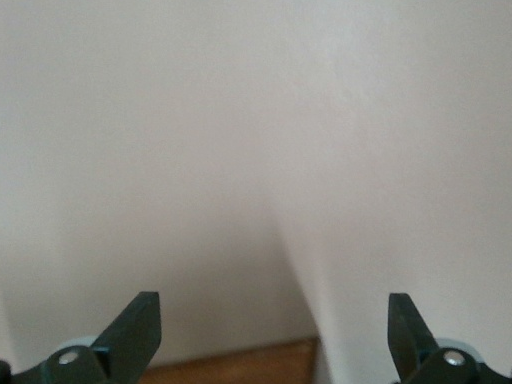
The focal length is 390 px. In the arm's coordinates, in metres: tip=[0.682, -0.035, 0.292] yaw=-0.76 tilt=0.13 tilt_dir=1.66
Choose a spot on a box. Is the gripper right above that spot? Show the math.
Box: at (275, 308)
Where the gripper would land: (315, 217)
Gap right in the picture ≈ -0.051 m
Gap up in the picture ≈ -0.110 m
Picture right, in the arm's axes = (cos(yaw), sin(yaw)) = (cos(-0.76), sin(-0.76)) = (0.725, -0.689)
Picture up, in the arm's axes = (-sin(yaw), cos(yaw)) = (0.689, 0.725)
Move = gap right × picture right + gap up × picture up = -0.051 × (0.725, -0.689) + (-0.110) × (0.689, 0.725) = (-0.113, -0.045) m
Goal = tip + move = (0.682, -0.035) + (-0.113, -0.045) = (0.569, -0.080) m
Distance to move = √((-0.113)² + (-0.045)²) = 0.122 m
Lined up (within 0.02 m)? 0.122 ≥ 0.02, so no
